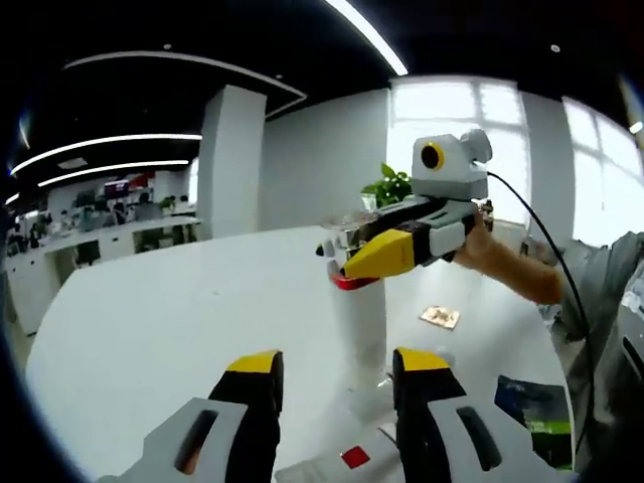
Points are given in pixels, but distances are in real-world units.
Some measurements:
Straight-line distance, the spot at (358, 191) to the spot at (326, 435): 9 ft.
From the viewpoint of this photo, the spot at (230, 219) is 8 ft away.
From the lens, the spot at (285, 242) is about 3 ft away.
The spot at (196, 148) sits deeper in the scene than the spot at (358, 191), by 4 ft.
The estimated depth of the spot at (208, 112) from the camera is 7 ft.
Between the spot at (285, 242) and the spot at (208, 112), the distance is 10 ft.
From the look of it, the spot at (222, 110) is 7 ft from the camera.
